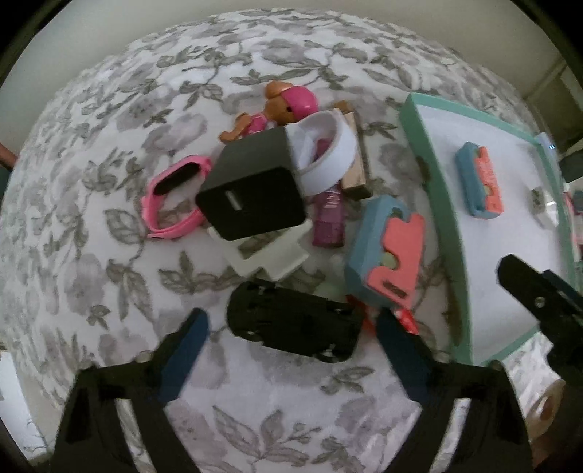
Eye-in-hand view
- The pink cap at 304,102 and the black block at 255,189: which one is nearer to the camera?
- The black block is nearer.
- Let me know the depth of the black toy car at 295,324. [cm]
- 11.5 centimeters or so.
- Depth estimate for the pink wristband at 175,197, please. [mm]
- Around 153 millimeters.
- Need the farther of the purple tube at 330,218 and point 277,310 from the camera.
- My answer is the purple tube at 330,218.
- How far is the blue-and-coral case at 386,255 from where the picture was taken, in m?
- Looks like 0.115 meters.
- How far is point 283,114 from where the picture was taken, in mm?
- About 135 millimeters from the camera.
